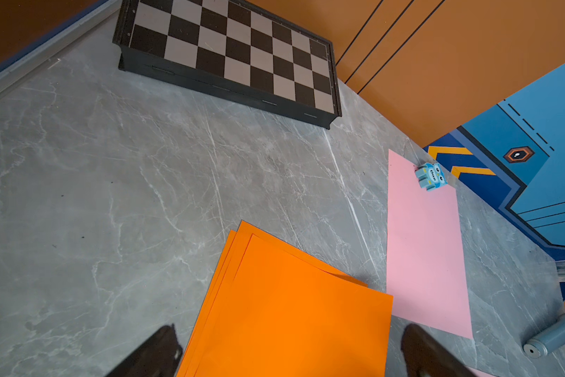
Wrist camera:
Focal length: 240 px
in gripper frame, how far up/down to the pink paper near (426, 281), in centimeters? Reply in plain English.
The up/down offset of the pink paper near (426, 281) from the tool axis, in the tool frame, is 21 centimetres down.

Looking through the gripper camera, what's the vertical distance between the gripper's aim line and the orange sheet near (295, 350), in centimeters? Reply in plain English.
In the tool frame, the up-or-down offset from the tool line to the orange sheet near (295, 350) is 19 centimetres down.

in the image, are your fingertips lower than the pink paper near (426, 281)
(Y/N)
Y.

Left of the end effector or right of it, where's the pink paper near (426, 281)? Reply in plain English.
Measured against the claw, the pink paper near (426, 281) lies right.

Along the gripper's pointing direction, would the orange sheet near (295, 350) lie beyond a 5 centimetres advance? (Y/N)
Y

